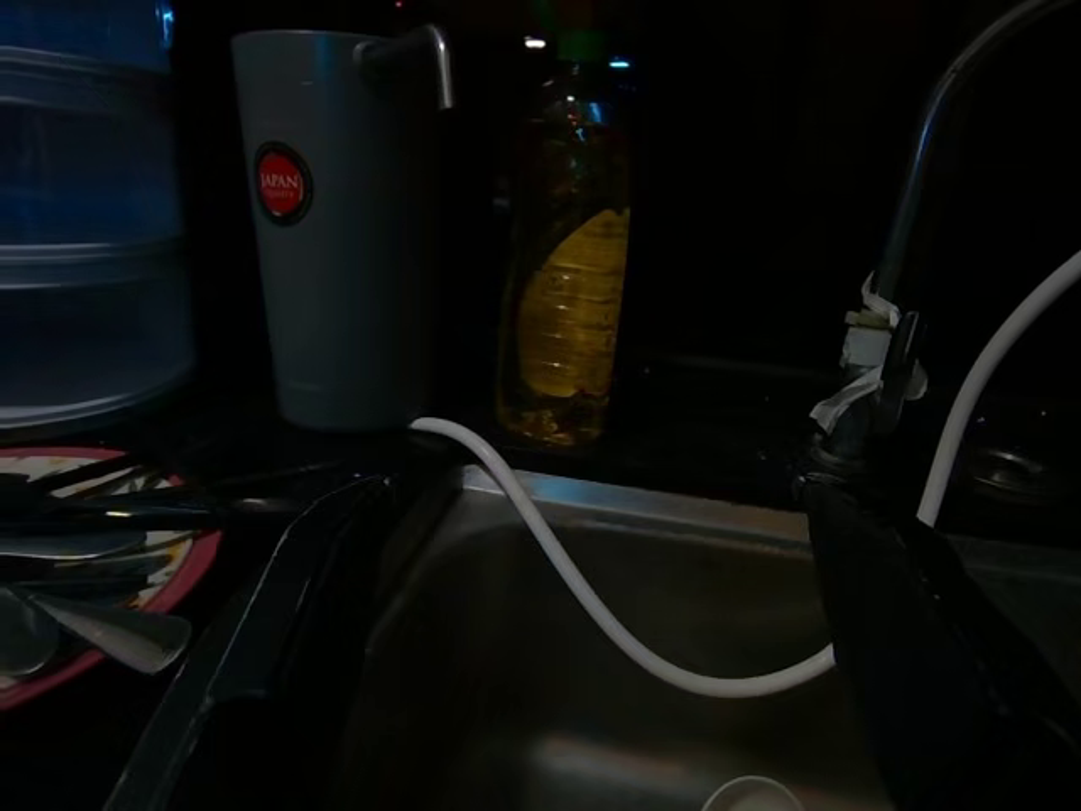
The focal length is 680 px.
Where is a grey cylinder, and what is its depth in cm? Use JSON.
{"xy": [340, 136], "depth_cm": 39.2}
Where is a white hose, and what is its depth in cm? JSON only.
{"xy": [1068, 274], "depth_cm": 32.8}
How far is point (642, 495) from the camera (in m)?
0.448
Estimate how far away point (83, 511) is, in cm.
29.5
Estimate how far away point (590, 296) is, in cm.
46.0
